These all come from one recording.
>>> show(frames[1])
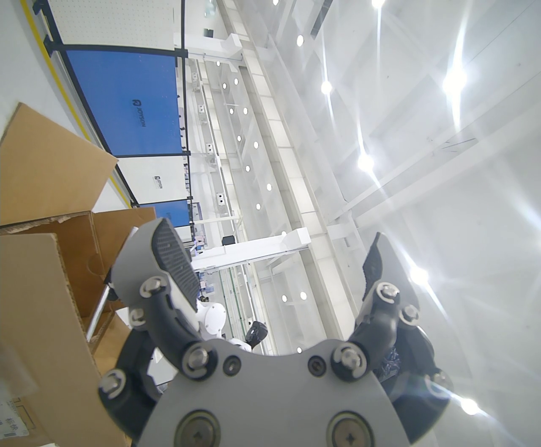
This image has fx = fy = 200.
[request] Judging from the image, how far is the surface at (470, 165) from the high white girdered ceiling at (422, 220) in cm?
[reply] Roughly 165 cm.
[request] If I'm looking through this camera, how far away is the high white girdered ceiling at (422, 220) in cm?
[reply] Roughly 511 cm.
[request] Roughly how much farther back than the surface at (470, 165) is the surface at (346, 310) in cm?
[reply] Roughly 367 cm.
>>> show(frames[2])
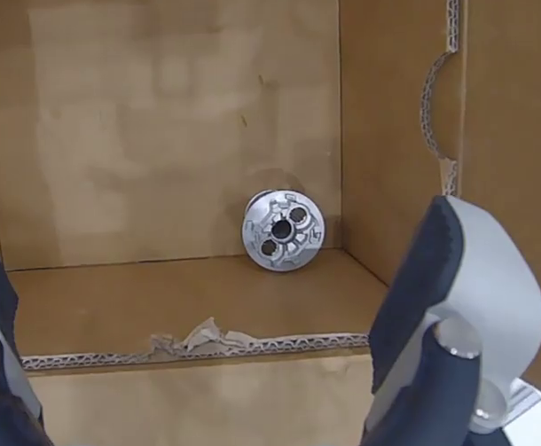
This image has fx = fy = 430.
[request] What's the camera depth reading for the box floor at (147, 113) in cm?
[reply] Roughly 32 cm.
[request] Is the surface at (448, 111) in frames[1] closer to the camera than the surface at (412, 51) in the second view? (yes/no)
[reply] No.
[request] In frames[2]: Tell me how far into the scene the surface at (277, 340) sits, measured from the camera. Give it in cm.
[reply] Roughly 24 cm.
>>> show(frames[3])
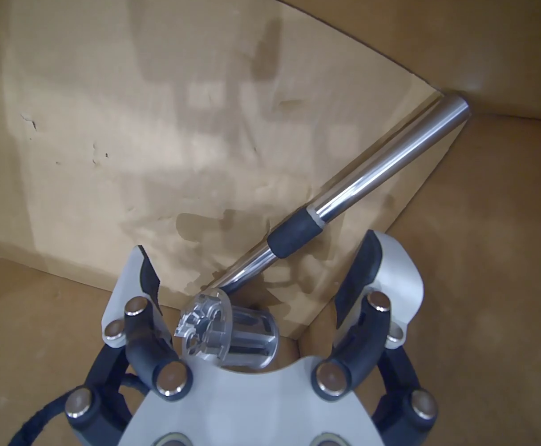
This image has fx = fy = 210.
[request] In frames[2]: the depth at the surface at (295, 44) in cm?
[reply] Roughly 33 cm.
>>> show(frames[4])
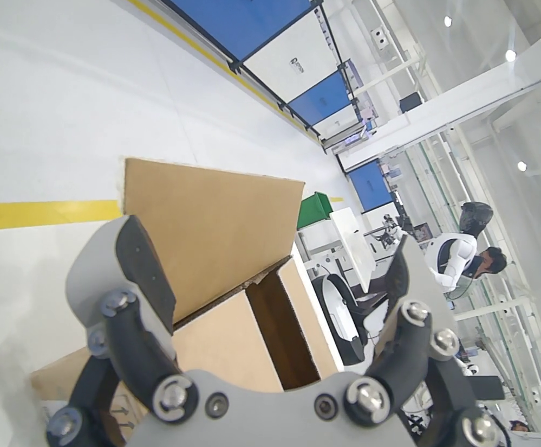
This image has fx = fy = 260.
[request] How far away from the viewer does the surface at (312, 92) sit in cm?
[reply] Roughly 397 cm.
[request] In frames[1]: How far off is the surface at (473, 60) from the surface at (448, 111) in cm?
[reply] Roughly 106 cm.
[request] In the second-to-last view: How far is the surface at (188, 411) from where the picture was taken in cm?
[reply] Roughly 6 cm.
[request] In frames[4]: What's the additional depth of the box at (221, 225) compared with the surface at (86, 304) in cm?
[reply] Roughly 14 cm.
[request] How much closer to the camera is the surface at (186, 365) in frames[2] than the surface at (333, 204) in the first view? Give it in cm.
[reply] 774 cm.
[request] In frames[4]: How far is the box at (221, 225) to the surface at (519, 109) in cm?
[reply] Roughly 675 cm.
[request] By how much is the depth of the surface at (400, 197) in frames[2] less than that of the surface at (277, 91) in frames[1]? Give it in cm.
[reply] 914 cm.
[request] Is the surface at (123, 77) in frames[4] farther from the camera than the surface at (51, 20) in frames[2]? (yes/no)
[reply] Yes.
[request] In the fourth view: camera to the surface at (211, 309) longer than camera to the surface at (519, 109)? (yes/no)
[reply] No.
